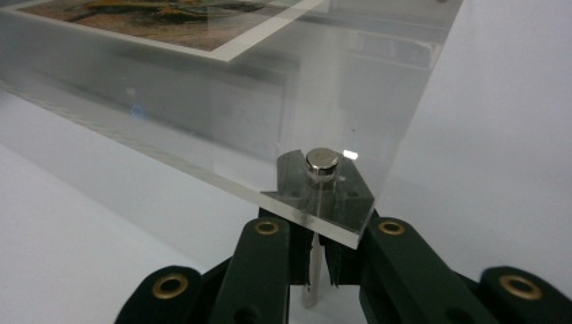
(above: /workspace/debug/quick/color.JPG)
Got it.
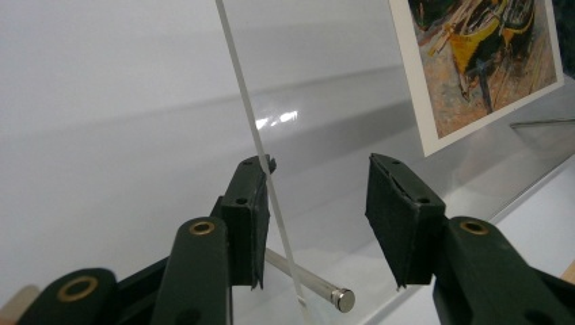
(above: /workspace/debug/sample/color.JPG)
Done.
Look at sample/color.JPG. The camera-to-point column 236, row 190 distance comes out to 8.3 centimetres.
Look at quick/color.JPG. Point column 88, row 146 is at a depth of 17.7 centimetres.
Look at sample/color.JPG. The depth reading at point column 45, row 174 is 15.5 centimetres.
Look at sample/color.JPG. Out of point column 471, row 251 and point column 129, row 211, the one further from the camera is point column 129, row 211.
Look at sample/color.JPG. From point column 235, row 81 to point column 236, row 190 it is 17.4 centimetres.
